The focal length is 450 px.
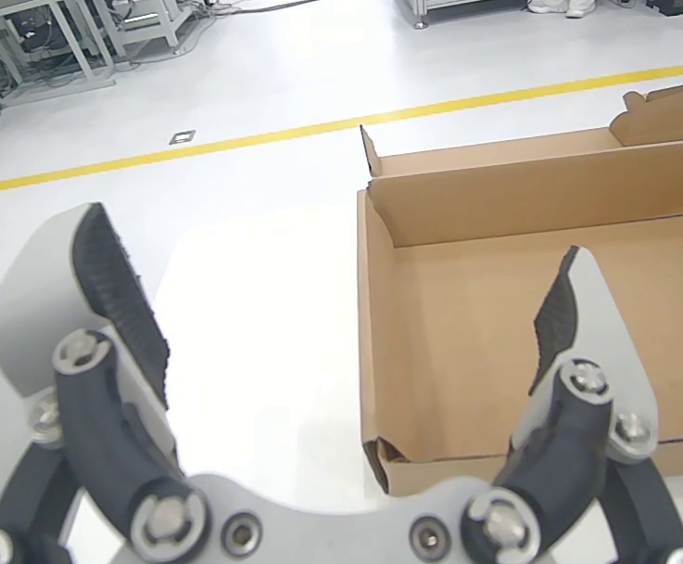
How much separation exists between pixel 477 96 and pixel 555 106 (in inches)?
13.72

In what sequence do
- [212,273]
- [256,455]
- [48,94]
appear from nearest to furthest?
[256,455], [212,273], [48,94]

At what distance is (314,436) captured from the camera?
30.3cm

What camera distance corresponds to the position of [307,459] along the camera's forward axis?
0.293 meters

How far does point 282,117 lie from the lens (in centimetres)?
219.3

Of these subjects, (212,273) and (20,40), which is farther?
(20,40)

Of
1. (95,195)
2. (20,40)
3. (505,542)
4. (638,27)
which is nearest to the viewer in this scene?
(505,542)

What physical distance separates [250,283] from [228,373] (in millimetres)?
92

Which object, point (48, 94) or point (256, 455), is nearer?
point (256, 455)

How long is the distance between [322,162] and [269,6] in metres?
2.622

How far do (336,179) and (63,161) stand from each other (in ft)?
5.339

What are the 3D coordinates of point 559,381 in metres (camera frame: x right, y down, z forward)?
(0.040, 0.018, 0.084)

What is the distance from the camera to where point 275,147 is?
78.10 inches

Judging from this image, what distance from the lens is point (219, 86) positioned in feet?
8.519

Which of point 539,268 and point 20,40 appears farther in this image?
point 20,40

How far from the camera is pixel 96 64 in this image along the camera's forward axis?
10.769 feet

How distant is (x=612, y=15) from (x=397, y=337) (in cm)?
305.2

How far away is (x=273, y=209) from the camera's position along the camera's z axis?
5.567 feet

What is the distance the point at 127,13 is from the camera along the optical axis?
315.6 centimetres

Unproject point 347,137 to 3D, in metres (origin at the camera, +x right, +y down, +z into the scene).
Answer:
(0.026, -0.650, 1.947)

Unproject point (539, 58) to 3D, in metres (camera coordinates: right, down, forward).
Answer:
(1.033, -1.148, 2.162)

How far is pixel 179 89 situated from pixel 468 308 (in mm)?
2900

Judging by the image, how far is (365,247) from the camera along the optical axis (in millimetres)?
307
